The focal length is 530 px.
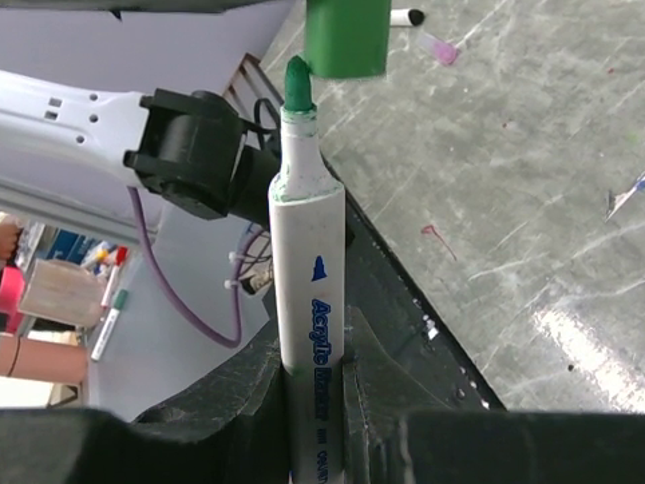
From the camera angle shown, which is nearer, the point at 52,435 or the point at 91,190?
the point at 52,435

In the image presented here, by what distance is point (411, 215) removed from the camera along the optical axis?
37.5cm

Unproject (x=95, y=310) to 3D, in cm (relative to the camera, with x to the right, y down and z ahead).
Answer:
(-36.9, 11.2, 86.1)

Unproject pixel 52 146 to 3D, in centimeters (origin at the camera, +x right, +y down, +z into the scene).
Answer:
(-19.9, -7.0, 39.2)

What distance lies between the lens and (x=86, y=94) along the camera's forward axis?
15.51 inches

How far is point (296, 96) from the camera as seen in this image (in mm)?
81

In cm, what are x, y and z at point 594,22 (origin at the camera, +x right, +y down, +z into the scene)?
(15.9, -12.9, 30.3)

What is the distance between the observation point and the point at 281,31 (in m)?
0.649

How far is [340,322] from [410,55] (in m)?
0.379

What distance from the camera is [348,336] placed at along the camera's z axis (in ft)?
0.380

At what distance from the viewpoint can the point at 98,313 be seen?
86.2cm

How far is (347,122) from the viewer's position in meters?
0.476

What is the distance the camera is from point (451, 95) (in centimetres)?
38.0

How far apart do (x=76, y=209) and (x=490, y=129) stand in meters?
0.583

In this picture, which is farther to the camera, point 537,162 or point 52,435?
point 537,162

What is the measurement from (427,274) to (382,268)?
0.043 m

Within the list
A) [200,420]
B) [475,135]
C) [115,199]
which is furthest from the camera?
[115,199]

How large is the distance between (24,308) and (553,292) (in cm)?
79.5

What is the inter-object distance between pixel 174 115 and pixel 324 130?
0.154 m

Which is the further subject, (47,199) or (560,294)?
(47,199)

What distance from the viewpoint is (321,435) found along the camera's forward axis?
0.107 meters

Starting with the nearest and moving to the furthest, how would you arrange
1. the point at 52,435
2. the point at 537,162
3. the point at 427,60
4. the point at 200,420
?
the point at 52,435
the point at 200,420
the point at 537,162
the point at 427,60

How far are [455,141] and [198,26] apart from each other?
1.417 ft
